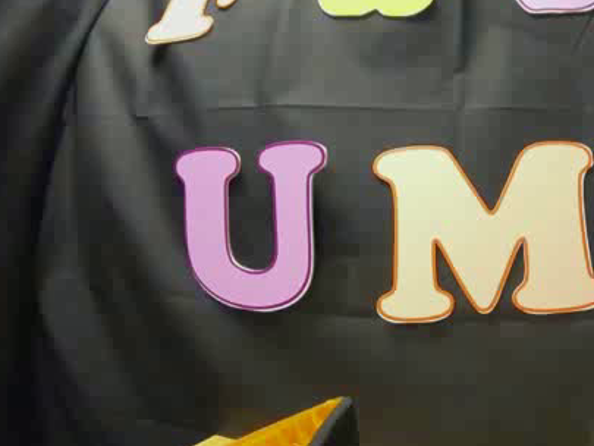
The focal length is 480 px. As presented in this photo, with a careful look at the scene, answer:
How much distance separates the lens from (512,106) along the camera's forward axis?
24.04 inches

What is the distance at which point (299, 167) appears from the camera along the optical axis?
0.71 m

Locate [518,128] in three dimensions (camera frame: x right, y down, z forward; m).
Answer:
(0.313, -0.156, 0.604)

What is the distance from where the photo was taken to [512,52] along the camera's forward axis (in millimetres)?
618

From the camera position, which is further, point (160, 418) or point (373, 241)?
point (160, 418)

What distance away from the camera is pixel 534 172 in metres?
0.58

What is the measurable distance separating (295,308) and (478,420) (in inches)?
13.57

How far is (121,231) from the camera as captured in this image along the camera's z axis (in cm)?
87.4

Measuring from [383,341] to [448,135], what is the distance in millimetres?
362

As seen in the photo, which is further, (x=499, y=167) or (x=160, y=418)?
(x=160, y=418)

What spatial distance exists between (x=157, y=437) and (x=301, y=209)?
26.08 inches

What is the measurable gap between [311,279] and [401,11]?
1.731 feet

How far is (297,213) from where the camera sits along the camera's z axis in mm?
716

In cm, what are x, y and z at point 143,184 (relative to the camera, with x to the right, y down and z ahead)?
(-29.7, -7.4, 85.6)

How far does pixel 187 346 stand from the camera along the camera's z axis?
0.83m

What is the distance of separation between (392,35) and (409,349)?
562 millimetres

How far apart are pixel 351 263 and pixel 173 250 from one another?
0.33 metres

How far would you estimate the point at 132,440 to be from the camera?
3.025 feet

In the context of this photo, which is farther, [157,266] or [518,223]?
[157,266]

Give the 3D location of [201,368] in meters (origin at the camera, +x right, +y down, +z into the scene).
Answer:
(-0.193, 0.296, 0.822)

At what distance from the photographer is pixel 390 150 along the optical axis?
679 mm
